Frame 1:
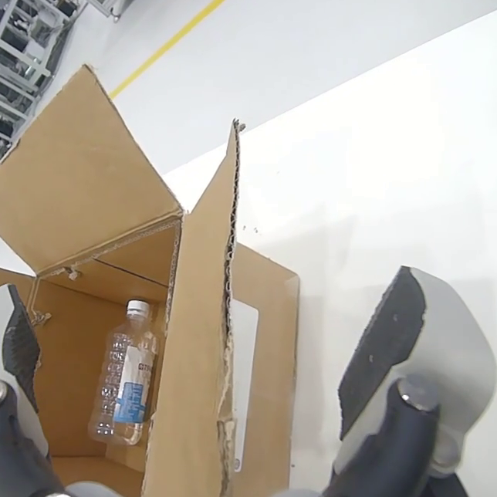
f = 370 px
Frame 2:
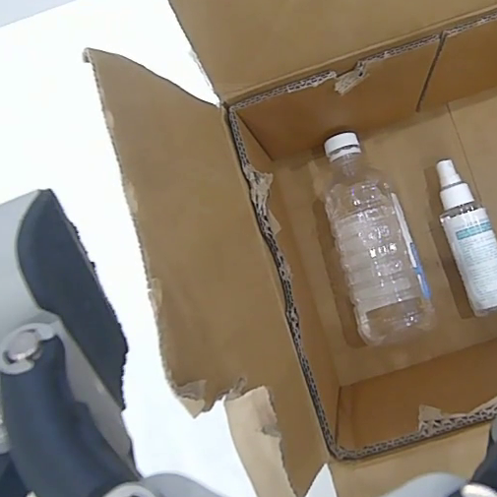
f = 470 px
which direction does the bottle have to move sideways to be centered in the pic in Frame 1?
right
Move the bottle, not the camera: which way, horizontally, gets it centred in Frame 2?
left
